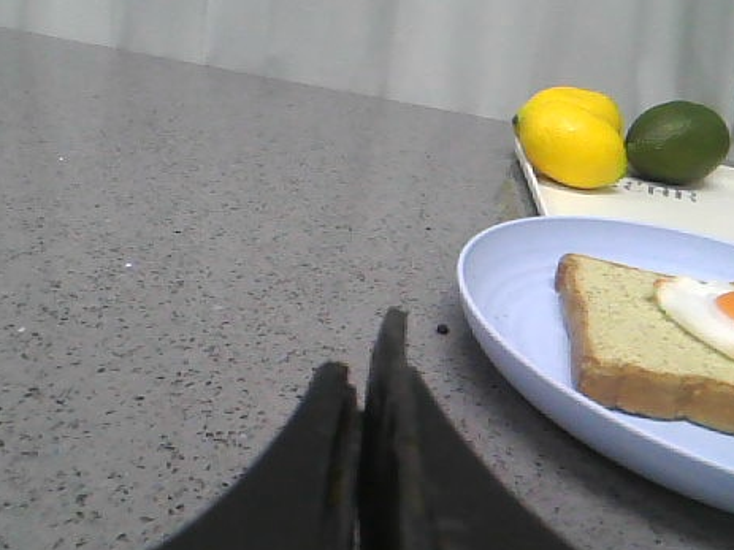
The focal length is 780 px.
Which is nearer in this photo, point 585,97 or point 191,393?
point 191,393

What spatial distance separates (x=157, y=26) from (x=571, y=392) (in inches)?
25.06

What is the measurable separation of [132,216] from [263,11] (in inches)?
15.92

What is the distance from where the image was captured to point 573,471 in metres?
0.265

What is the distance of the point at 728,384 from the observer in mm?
289

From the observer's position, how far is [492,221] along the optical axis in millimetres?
485

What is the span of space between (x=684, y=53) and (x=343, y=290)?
527 mm

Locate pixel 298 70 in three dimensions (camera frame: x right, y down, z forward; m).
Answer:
(-0.067, -0.202, 0.762)

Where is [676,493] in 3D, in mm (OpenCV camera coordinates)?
(103, 73, 264)

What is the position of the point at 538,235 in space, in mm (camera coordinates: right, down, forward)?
(88, -20, 399)

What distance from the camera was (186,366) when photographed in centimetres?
28.4

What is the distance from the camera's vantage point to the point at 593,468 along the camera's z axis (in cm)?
26.8

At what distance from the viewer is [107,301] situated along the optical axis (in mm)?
317

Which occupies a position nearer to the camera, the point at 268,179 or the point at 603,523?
the point at 603,523

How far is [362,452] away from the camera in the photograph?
11.8 cm

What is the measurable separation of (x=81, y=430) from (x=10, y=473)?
25 mm

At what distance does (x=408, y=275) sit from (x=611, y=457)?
0.159 metres

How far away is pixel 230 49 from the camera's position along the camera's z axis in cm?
75.8

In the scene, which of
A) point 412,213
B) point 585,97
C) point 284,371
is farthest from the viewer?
point 585,97

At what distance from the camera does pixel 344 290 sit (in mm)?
361

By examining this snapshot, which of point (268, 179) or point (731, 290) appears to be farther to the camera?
point (268, 179)

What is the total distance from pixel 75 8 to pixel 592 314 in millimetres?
634

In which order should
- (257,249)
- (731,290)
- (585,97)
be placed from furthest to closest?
(585,97), (257,249), (731,290)
